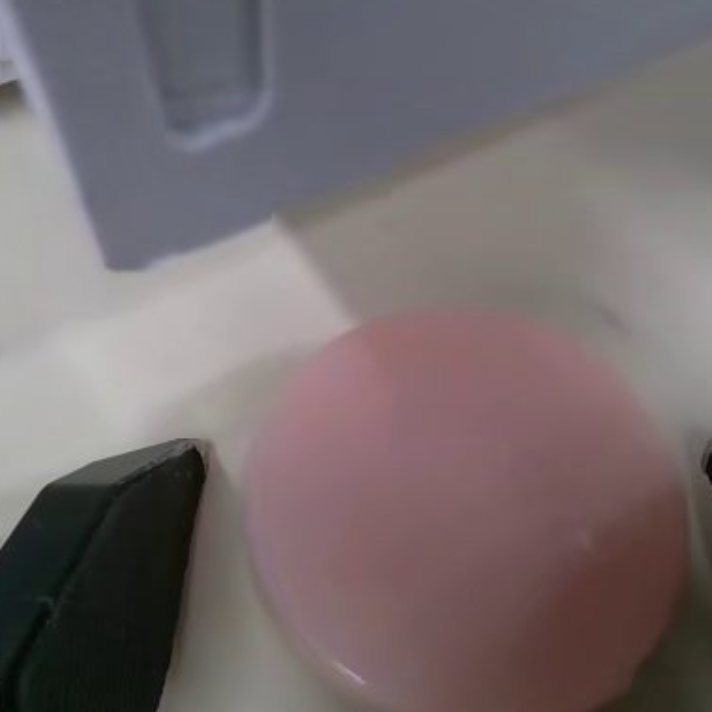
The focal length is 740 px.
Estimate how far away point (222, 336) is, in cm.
10.8
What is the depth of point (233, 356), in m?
0.106
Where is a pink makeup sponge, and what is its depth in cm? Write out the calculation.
Location: (465, 514)
Endpoints: (281, 403), (658, 638)
Size in pixels = √((658 - 281)² + (638 - 403)²) = 444 px
Actual size ≈ 5.3 cm
Depth = focal length · actual size / size in pixels = 740 · 5.3 / 444 = 8.8 cm
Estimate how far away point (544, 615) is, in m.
0.082
